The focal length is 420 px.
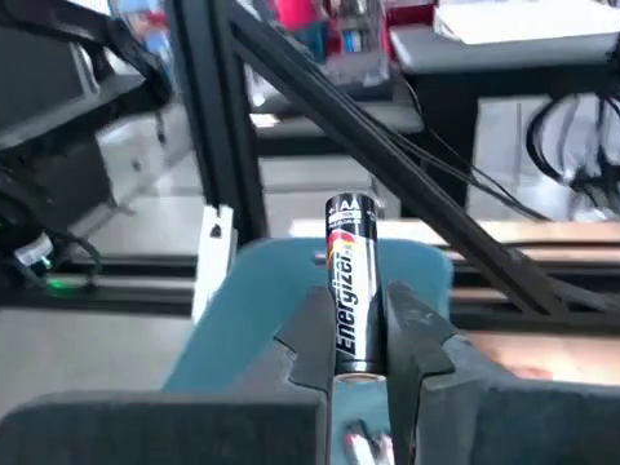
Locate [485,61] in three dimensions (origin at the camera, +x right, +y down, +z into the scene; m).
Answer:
(0.244, -0.239, 0.591)

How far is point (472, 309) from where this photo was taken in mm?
323

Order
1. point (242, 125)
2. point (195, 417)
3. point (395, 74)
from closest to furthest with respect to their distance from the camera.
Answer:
point (195, 417), point (242, 125), point (395, 74)

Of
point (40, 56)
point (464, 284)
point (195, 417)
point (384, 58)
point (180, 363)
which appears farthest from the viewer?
point (40, 56)

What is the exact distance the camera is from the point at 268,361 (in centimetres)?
6.7

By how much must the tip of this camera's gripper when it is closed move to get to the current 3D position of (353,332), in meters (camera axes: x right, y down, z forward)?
(0.001, 0.002, -0.020)

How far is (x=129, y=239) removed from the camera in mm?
2457

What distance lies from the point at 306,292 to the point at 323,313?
0.24 m

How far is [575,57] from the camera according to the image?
566 millimetres

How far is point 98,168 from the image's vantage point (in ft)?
8.78

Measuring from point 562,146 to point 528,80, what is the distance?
63.6 cm

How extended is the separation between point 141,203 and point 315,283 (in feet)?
9.47

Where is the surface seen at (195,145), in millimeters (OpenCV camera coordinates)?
(-78, -60, 285)

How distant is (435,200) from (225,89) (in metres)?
0.15

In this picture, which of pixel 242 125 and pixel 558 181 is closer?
pixel 242 125

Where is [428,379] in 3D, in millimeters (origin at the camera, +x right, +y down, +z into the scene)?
(17, 21, 61)

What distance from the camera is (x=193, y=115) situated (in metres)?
0.27

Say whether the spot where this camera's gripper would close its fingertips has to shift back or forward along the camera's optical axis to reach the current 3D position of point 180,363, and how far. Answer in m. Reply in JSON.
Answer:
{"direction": "forward", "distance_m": 0.097}

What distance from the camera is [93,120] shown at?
0.44 metres

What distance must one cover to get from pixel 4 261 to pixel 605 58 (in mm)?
730

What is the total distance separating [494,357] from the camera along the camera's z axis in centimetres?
30.2

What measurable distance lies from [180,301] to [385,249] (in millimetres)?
181

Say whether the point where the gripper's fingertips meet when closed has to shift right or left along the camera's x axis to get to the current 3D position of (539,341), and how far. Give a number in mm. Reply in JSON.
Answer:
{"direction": "right", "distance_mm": 160}

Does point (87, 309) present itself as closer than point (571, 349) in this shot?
No

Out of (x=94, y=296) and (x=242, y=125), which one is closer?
(x=242, y=125)

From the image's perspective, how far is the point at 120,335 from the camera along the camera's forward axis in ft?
5.30

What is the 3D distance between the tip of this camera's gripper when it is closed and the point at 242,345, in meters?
0.19
